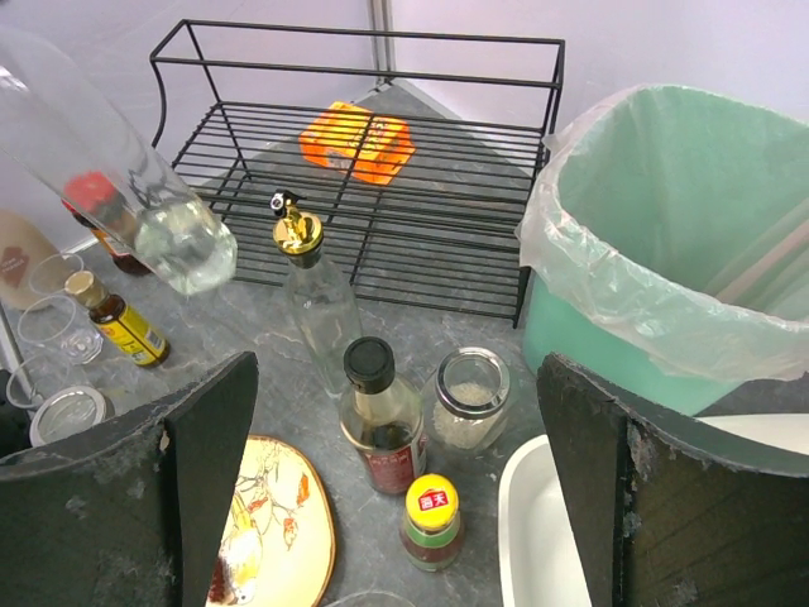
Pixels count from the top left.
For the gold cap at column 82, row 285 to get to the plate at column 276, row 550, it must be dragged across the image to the right.
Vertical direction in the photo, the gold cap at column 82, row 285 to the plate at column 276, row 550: down.
